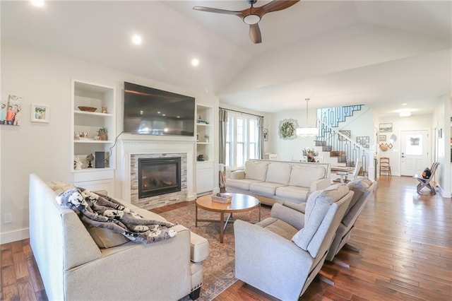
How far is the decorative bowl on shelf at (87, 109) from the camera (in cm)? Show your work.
Edge pixels: (77, 107), (96, 109)
Real span ≈ 32.6 cm
Apparent span = √((96 - 77)² + (109 - 107)²) = 19 px
Focal length ≈ 220 px
Distance from the camera = focal length · real span / apparent span = 220 · 32.6 / 19 = 377.5 cm
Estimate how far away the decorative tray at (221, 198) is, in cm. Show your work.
Edge pixels: (211, 197), (231, 198)
Real span ≈ 30.7 cm
Apparent span = √((231 - 211)² + (198 - 197)²) = 20 px
Distance from the camera = focal length · real span / apparent span = 220 · 30.7 / 20 = 337.7 cm
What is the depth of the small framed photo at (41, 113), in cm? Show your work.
Edge pixels: (39, 104), (39, 122)
Real span ≈ 26.3 cm
Apparent span = 122 - 104 = 18 px
Distance from the camera = focal length · real span / apparent span = 220 · 26.3 / 18 = 321.4 cm
